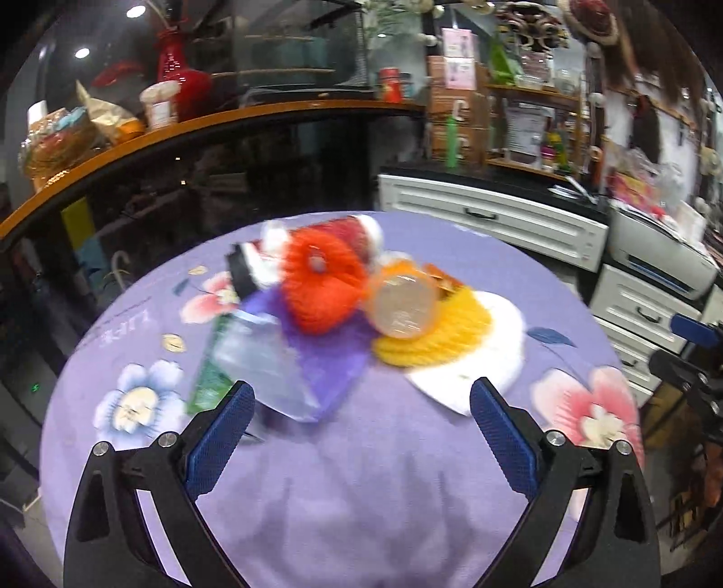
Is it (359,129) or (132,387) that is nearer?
(132,387)

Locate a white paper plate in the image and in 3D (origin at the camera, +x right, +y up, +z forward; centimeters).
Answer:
(488, 357), at (9.5, -4.0, 19.1)

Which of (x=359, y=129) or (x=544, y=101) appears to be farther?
(x=359, y=129)

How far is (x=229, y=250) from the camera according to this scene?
477 millimetres

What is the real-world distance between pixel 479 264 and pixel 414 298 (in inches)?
8.46

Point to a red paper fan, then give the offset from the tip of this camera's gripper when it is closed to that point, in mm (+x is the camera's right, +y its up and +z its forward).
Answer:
[323,281], offset (-29, 52, 77)

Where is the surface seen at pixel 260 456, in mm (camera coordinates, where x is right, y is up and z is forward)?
(-75, -112, 173)

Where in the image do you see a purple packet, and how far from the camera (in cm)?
[329, 362], 22.3 cm

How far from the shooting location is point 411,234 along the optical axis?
459 mm

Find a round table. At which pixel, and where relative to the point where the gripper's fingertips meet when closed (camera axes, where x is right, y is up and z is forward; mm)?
(343, 474), offset (-13, -80, 31)

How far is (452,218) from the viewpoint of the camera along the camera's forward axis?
0.83 metres

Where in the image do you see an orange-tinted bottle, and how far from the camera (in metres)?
(401, 308), 0.203 metres

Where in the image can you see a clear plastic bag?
[267,367]

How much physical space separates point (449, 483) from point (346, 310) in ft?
0.48

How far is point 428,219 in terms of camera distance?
50.9 cm

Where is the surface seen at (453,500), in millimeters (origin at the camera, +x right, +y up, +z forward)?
(58, -126, 138)

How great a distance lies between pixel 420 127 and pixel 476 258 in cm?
100.1

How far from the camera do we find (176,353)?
264 millimetres

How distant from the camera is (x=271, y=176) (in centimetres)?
149.3

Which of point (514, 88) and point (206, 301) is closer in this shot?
point (206, 301)

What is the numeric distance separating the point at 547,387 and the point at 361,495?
0.579ft

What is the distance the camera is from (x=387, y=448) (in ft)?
0.58

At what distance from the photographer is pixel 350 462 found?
169mm
